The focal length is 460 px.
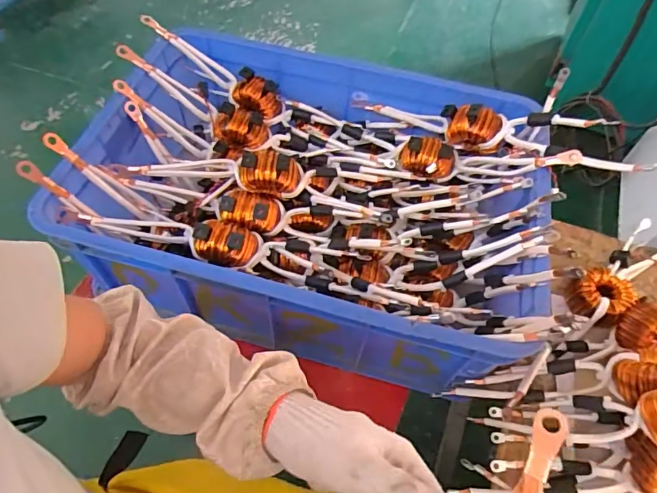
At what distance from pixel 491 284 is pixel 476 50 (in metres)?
1.958

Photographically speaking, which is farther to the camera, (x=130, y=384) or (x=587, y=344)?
(x=587, y=344)

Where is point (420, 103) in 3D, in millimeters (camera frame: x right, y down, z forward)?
(146, -228, 740)

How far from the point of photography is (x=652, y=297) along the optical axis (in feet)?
2.237

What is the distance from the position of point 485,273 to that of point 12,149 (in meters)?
1.862

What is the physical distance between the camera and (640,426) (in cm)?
47.8

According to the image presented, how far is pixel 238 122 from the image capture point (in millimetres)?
710

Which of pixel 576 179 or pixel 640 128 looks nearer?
pixel 640 128

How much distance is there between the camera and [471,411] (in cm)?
93.3

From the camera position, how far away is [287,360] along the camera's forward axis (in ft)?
1.236

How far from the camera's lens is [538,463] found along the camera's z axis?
10.56 inches

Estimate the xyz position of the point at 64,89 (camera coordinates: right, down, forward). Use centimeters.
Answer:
(-110.6, -65.7, 194.9)

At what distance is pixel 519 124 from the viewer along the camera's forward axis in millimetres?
674

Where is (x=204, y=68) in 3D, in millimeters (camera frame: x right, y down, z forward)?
(-206, -295, 771)

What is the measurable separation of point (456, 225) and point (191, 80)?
499 mm

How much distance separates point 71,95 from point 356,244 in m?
1.825

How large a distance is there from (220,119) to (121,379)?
0.457 m

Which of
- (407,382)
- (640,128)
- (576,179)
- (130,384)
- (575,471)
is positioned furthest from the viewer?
(576,179)

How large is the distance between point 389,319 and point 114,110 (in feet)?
1.601

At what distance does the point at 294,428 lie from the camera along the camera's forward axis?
32.9cm

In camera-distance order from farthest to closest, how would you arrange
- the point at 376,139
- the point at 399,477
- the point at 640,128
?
the point at 640,128, the point at 376,139, the point at 399,477

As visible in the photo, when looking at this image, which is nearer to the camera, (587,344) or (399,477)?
(399,477)

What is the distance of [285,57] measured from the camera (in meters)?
0.739
